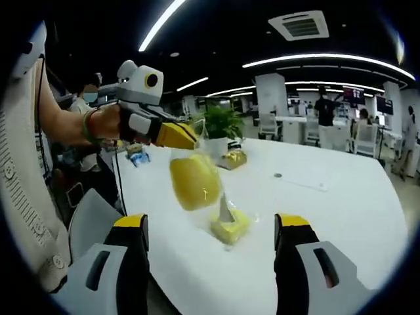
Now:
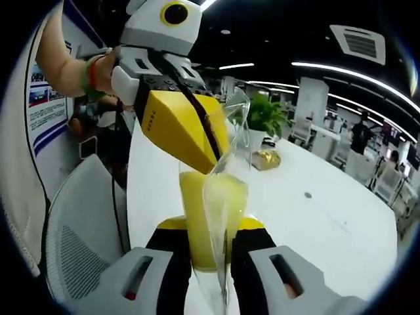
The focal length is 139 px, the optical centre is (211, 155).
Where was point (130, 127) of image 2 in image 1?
[110, 165]
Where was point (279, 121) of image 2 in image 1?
[237, 123]
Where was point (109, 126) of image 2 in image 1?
[92, 169]
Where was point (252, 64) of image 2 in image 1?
[207, 78]
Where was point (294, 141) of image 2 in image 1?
[264, 137]
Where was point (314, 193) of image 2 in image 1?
[283, 172]
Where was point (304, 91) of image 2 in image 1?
[261, 88]
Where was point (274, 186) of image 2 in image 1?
[245, 178]
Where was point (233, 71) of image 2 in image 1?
[190, 90]
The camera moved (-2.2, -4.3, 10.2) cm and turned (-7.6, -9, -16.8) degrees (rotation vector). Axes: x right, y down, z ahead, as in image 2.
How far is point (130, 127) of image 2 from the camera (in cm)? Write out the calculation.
Same point in image 1: (110, 165)
Lens distortion: too large to triangulate
Depth by eye ≈ 99.6 cm
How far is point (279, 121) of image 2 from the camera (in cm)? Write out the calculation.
Same point in image 1: (237, 123)
Lens distortion: too large to triangulate
Depth by eye ≈ 67.6 cm
